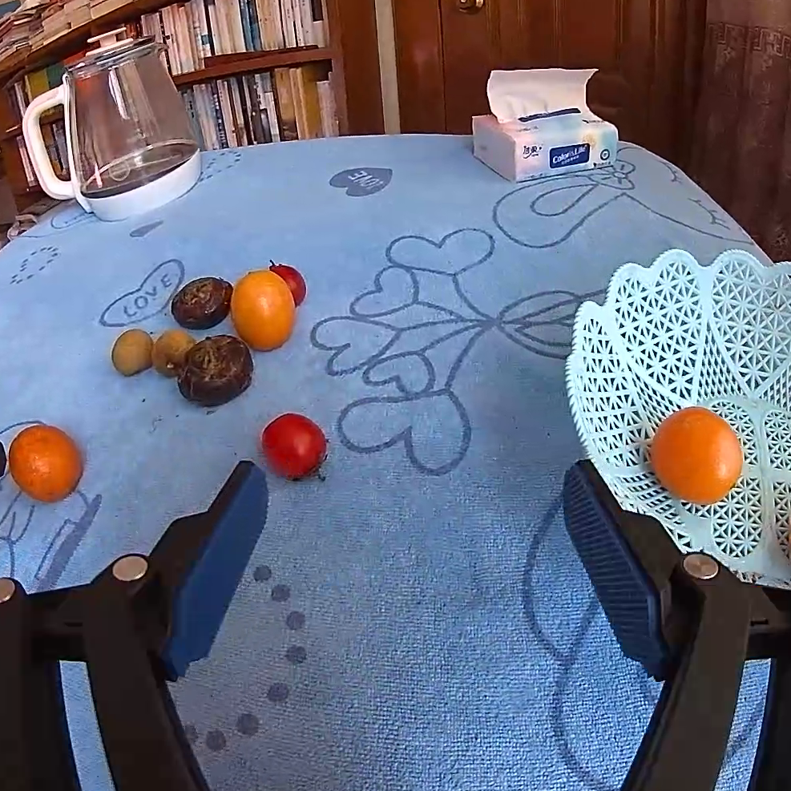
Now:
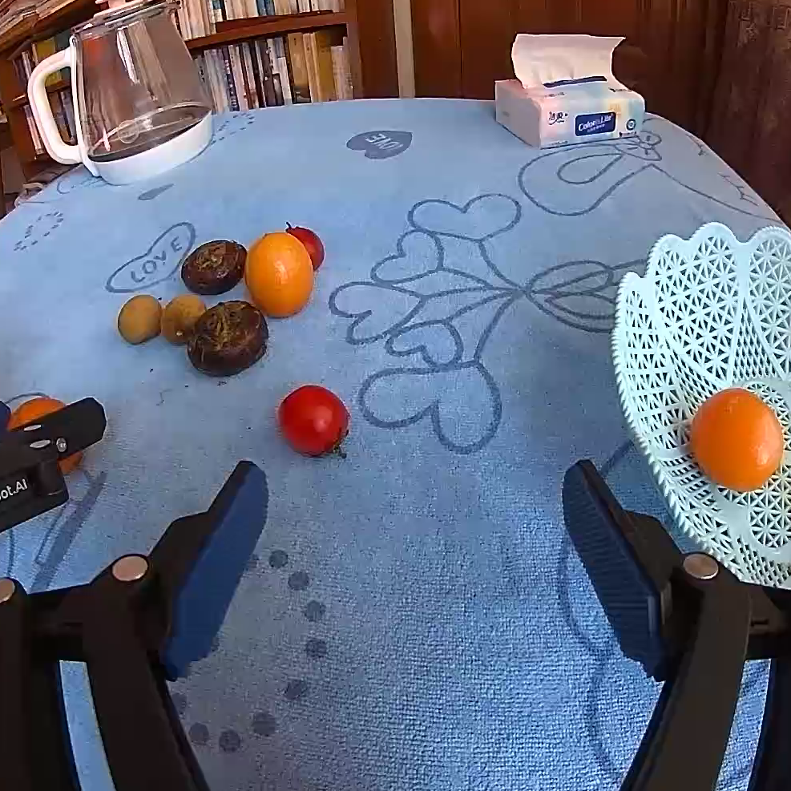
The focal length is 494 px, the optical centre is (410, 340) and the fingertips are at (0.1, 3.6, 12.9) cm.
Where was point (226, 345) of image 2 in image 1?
[214, 376]
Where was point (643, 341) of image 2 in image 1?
[604, 366]
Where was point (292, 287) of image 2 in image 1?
[274, 322]
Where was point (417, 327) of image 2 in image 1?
[393, 358]
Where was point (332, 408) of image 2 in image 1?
[312, 434]
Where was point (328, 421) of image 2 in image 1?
[307, 447]
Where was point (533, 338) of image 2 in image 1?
[502, 366]
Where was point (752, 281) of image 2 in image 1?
[716, 303]
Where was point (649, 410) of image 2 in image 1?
[609, 431]
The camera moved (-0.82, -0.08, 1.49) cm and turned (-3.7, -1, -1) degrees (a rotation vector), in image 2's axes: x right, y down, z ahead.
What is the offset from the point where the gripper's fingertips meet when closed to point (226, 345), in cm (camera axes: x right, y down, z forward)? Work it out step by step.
In image 1: (214, 376)
Lens distortion: small
Without the rotation = (214, 376) rotated by (3.7, 1, 1) degrees = (224, 341)
Shift in y = 341 - 345 = -4 px, too small to triangulate
Depth ≈ 22.2 cm
Right of the camera ≈ -8.7 cm
Down from the camera ≈ 0.2 cm
Offset = (right, down, depth) - fingertips = (-8.7, 0.2, 22.2) - (0.1, 3.6, 12.9) = (-8.8, -3.4, 9.3) cm
If I closed now, would that point be between the fingertips? no
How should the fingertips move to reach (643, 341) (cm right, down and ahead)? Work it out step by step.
In image 1: (604, 366)
Lens distortion: too large to triangulate
Depth ≈ 18.5 cm
Right of the camera ≈ 9.5 cm
Down from the camera ≈ 0.0 cm
Offset = (right, down, depth) - fingertips = (9.5, 0.0, 18.5) - (0.1, 3.6, 12.9) = (9.4, -3.6, 5.6) cm
If I closed now, would that point be between the fingertips? no
